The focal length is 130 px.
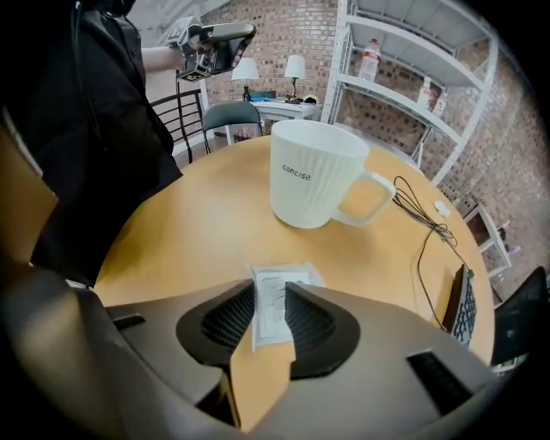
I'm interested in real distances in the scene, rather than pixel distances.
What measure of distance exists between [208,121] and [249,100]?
0.375 metres

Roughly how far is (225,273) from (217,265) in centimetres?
1.5

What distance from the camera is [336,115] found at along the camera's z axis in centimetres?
105.7

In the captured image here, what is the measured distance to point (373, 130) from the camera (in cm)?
96.2

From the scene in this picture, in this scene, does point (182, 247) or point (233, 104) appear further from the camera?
point (233, 104)

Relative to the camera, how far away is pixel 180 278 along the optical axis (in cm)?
14.3

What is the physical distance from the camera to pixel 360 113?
3.051ft

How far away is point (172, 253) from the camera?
163 mm

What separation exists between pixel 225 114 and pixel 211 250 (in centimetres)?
97.2

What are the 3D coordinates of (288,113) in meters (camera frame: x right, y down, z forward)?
(0.095, -0.689, 0.724)

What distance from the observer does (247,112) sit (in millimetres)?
763

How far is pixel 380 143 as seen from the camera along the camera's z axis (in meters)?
0.862

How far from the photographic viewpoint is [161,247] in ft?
0.551

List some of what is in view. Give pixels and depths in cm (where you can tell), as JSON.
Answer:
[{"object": "cup", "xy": [314, 176]}, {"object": "table", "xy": [189, 232], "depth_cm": 18.4}, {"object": "white sachet", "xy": [273, 312]}]

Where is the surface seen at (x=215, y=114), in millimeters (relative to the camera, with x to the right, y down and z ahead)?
(-399, -703, 703)

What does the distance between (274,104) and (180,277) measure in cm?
104.2

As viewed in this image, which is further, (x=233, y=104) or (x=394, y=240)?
(x=233, y=104)
